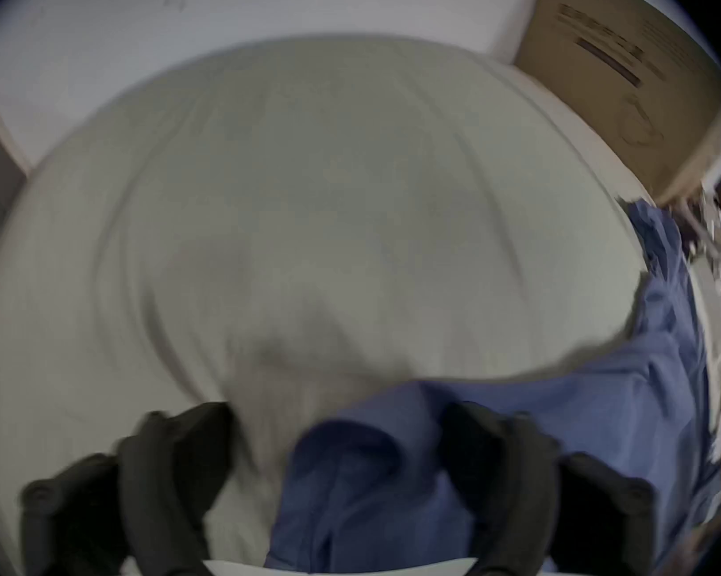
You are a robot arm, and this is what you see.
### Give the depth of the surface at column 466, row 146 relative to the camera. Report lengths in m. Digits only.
0.175

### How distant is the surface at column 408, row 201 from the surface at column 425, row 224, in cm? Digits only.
1.8

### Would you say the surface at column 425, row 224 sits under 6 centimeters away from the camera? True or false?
False

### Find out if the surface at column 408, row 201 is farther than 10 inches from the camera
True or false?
False

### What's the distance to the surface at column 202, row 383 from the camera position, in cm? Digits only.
8.9

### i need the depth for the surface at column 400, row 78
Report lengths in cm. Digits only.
23.5

